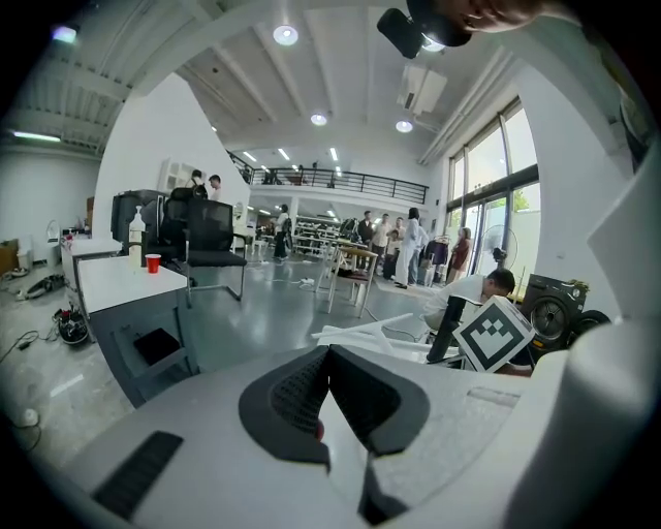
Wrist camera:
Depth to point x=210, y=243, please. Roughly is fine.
1.4m

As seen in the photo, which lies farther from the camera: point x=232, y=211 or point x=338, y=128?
Point x=338, y=128

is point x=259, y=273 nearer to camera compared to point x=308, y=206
Yes

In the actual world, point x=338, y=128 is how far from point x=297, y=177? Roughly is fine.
2.6m

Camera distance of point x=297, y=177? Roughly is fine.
6.1m

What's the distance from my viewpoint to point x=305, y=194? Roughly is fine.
5.7m

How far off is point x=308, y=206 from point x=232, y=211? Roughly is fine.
5.2m

